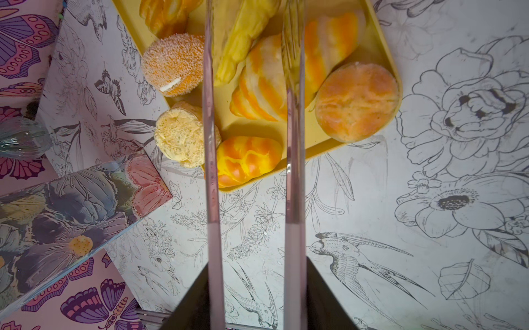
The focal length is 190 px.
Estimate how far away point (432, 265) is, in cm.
21.0
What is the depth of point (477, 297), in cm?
20.1
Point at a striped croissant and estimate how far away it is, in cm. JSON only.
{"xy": [333, 35], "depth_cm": 15.8}
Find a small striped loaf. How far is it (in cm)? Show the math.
Location: (248, 156)
Endpoints: (248, 136), (251, 178)
Size in pixels = √((251 − 248)² + (178 − 136)²) = 42 px
Physical size ≈ 5.1 cm
Distance = focal length × physical size ÷ size in pixels = 190 × 5.1 ÷ 42 = 23.1 cm
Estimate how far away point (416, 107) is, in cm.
17.2
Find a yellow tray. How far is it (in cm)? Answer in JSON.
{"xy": [372, 52], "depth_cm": 17.0}
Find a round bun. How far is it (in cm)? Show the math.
Location: (357, 99)
Endpoints: (335, 71), (378, 130)
Size in pixels = √((378 − 335)² + (130 − 71)²) = 73 px
Physical size ≈ 6.2 cm
Distance = focal length × physical size ÷ size in pixels = 190 × 6.2 ÷ 73 = 16.1 cm
